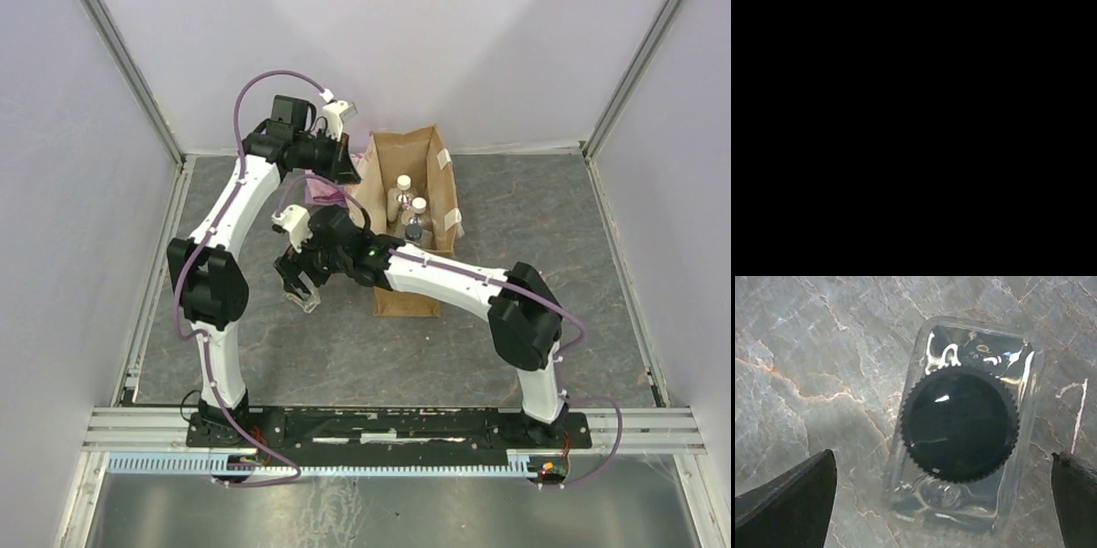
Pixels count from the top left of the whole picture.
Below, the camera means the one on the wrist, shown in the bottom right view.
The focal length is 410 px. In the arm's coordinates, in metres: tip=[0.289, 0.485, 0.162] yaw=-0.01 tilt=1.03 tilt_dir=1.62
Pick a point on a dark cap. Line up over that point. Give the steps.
Dark cap: pixel (960, 424)
Going straight down, the gripper lands at: (942, 465)
Gap right in the picture ≈ 0.008 m
Gap up in the picture ≈ 0.011 m
Picture right, in the arm's axes = (cos(yaw), sin(yaw)) = (cos(-0.01), sin(-0.01)) = (1.000, -0.010)
Picture up, in the arm's axes = (-sin(yaw), cos(yaw)) = (0.010, 1.000)
Move = gap right * picture right + gap up * picture up = 0.008 * (1.000, -0.010) + 0.011 * (0.010, 1.000) = (0.008, 0.011) m
Goal = tip + move = (0.289, 0.485) + (0.008, 0.011) = (0.297, 0.496) m
Distance to move = sqrt(0.008^2 + 0.011^2) = 0.014 m
Lined up to begin with (within 0.02 m)? 0.014 < 0.02, so yes
